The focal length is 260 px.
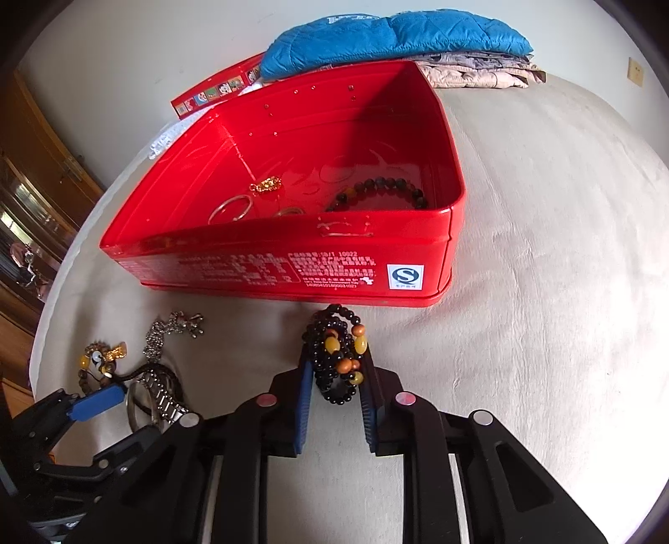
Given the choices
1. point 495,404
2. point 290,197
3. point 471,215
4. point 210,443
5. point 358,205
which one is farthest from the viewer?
point 290,197

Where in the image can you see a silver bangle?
(231,209)

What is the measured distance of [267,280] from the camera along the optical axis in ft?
0.427

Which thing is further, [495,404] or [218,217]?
[218,217]

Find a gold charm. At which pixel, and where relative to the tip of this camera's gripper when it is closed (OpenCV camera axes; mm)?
(266, 185), offset (-60, -124, 79)

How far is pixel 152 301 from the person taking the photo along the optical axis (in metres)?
0.186

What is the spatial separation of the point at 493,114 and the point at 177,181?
36.5 centimetres

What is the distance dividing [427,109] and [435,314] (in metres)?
0.147

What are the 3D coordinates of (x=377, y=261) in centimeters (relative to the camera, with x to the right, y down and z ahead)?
(1.7, -0.9, 9.9)

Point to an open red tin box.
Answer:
(376, 272)

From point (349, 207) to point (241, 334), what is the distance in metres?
0.111

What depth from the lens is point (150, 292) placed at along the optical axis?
19.2cm

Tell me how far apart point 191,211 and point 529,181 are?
321 mm

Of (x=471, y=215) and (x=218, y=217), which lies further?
(x=218, y=217)

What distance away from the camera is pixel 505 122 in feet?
0.642

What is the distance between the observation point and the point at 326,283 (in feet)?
0.400

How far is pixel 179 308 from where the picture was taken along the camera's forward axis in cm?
17.2

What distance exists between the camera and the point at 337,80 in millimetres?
207

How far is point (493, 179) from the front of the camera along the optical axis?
0.522 ft

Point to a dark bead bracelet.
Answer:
(378, 186)

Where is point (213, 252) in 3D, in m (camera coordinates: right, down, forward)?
(-0.058, -0.016, 0.113)
